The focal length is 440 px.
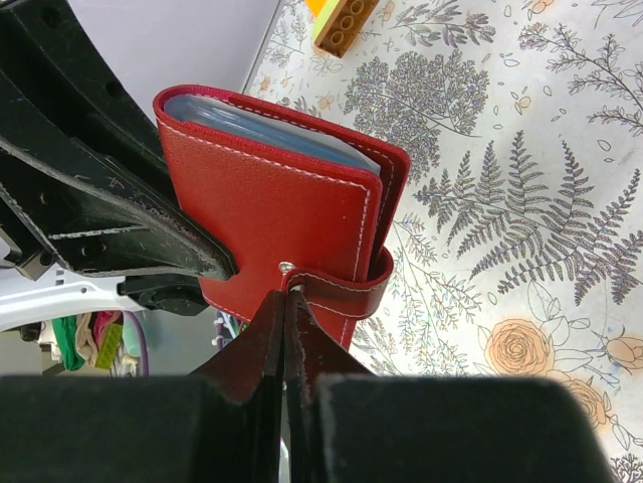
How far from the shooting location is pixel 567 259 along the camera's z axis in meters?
0.263

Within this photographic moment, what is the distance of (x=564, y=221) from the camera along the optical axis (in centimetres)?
26.7

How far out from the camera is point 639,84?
9.73 inches

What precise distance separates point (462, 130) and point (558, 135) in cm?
6.8

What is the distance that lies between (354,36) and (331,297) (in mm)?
354

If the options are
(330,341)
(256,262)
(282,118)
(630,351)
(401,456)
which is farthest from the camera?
(630,351)

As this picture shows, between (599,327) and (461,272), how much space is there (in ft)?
0.291

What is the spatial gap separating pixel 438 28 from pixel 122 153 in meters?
0.286

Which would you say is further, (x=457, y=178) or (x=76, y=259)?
(x=457, y=178)

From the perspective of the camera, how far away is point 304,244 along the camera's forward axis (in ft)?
0.461

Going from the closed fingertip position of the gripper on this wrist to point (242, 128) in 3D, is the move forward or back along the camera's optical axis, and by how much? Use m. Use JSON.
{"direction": "back", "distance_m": 0.023}

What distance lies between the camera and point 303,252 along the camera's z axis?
0.472 ft

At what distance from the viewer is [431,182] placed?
0.341 meters

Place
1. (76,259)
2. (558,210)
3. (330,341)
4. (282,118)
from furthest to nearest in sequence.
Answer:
(558,210), (76,259), (282,118), (330,341)

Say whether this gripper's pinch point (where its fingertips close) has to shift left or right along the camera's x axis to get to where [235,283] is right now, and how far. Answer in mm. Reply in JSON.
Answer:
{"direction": "left", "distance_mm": 22}

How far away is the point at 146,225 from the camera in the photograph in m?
0.163

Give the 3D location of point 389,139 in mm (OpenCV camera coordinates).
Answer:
(57, -88, 380)

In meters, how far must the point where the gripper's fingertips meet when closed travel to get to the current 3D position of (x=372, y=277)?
0.031

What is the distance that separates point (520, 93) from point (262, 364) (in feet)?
0.932

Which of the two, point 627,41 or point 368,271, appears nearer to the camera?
point 368,271

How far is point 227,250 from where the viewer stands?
6.29 inches

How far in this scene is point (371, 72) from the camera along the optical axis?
1.334ft

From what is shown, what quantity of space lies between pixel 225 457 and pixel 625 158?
0.278 metres

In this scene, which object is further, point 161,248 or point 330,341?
point 161,248

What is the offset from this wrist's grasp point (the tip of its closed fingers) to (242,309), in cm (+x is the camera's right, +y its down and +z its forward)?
(-2.2, 1.0, 3.9)

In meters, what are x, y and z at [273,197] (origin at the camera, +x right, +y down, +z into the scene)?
(-0.014, -0.013, 0.129)

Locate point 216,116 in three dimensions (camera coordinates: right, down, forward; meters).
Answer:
(-0.031, -0.037, 0.127)
